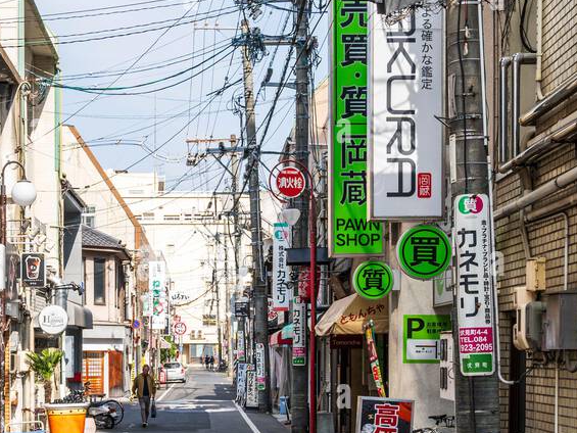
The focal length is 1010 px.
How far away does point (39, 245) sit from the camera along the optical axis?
32.0 m

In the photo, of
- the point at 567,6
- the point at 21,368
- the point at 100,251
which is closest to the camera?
the point at 567,6

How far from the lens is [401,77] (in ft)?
45.9

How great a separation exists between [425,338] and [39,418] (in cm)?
1764

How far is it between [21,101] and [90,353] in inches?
1161

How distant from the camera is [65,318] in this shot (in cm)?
2927

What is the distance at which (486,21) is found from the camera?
13936mm

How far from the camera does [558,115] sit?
11.0m

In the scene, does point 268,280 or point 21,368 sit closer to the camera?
point 21,368

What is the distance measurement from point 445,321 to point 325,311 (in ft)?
50.4

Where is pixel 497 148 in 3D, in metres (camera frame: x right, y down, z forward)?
(2.57, -0.82, 12.91)

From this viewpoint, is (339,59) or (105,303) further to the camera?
(105,303)

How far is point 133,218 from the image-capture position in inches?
2564

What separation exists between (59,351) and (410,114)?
1864cm

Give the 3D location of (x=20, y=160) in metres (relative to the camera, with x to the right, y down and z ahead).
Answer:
(-7.51, -1.57, 27.98)

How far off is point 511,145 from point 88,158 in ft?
151

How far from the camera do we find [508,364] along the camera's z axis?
12660mm

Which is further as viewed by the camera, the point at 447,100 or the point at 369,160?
the point at 369,160

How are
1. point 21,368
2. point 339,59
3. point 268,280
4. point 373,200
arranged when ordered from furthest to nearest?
point 268,280, point 21,368, point 339,59, point 373,200

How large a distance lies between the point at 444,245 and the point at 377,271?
5472 mm

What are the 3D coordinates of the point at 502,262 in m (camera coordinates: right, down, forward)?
(2.64, 0.59, 12.81)

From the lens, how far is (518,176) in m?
12.2

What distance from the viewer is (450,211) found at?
457 inches
